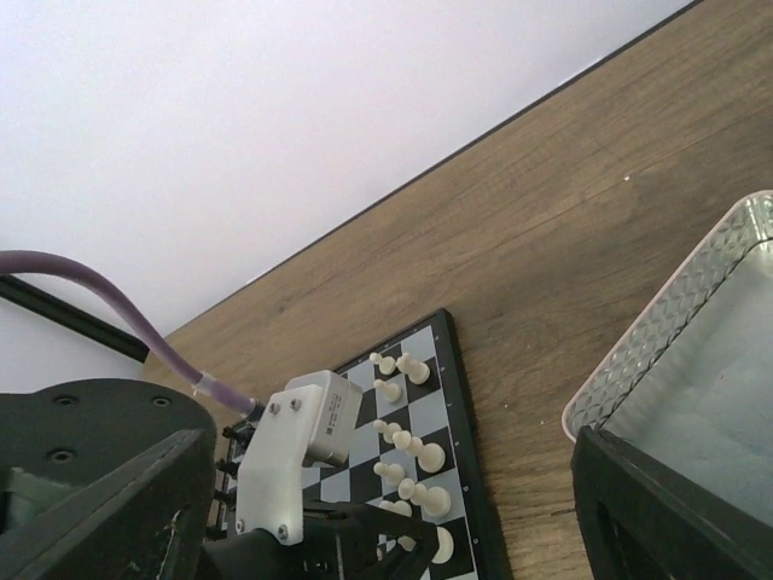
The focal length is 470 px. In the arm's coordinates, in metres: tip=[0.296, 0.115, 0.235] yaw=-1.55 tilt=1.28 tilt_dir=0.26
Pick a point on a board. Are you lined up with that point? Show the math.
Board: pixel (433, 410)
Going straight down, the gripper lands: below the picture
Offset right in the picture ≈ -0.118 m
Offset up in the picture ≈ 0.140 m
Picture right, in the arm's axes = (cos(yaw), sin(yaw)) = (cos(-1.55), sin(-1.55)) = (0.021, -1.000)
Picture up, in the arm's axes = (-sin(yaw), cos(yaw)) = (1.000, 0.021)
Move = offset right × picture right + offset up × picture up = -0.118 × (0.021, -1.000) + 0.140 × (1.000, 0.021) = (0.138, 0.121) m
Goal = tip + move = (0.296, 0.115) + (0.138, 0.121) = (0.434, 0.236) m
Distance to move = √(0.138² + 0.121²) = 0.184 m
Lined up (within 0.02 m)? 0.184 ≥ 0.02, so no
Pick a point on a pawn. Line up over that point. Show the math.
Pawn: pixel (384, 363)
Going straight down, the gripper lands: below the picture
Offset right in the picture ≈ -0.158 m
Offset up in the picture ≈ 0.195 m
Picture right, in the arm's axes = (cos(yaw), sin(yaw)) = (cos(-1.55), sin(-1.55)) = (0.021, -1.000)
Picture up, in the arm's axes = (-sin(yaw), cos(yaw)) = (1.000, 0.021)
Move = offset right × picture right + offset up × picture up = -0.158 × (0.021, -1.000) + 0.195 × (1.000, 0.021) = (0.192, 0.162) m
Goal = tip + move = (0.296, 0.115) + (0.192, 0.162) = (0.488, 0.277) m
Distance to move = √(0.192² + 0.162²) = 0.251 m
Lined up already (within 0.02 m)? 0.251 ≥ 0.02, so no
